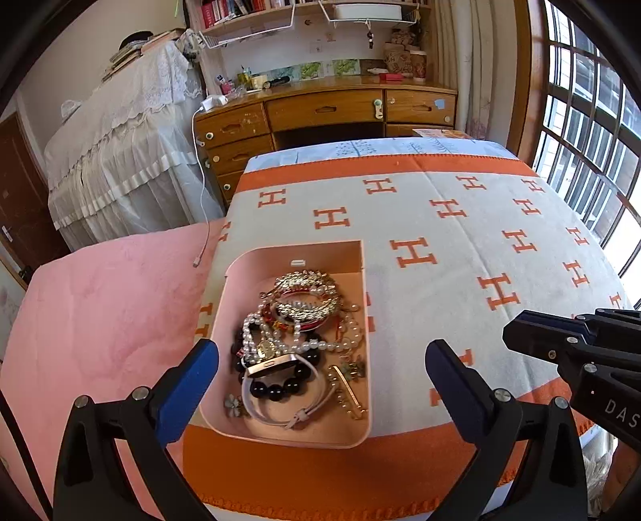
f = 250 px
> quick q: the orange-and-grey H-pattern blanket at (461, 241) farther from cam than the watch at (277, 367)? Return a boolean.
True
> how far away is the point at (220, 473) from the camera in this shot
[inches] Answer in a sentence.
Seen from the camera, the point at (220, 473) lies at a depth of 5.9 in.
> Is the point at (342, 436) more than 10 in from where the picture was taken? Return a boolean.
False
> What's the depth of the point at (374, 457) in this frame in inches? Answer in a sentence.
The point at (374, 457) lies at roughly 5.9 in from the camera.
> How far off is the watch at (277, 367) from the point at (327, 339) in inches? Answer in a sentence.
Taking depth into account, the point at (327, 339) and the watch at (277, 367) are 2.2 in apart.
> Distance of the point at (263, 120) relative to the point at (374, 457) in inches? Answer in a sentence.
The actual distance between the point at (374, 457) and the point at (263, 120) is close to 44.3 in.
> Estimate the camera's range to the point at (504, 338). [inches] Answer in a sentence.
From where the picture was taken, the point at (504, 338) is about 4.5 in away.
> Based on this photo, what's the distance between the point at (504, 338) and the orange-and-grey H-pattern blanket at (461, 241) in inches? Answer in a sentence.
The straight-line distance between the point at (504, 338) and the orange-and-grey H-pattern blanket at (461, 241) is 7.6 in.
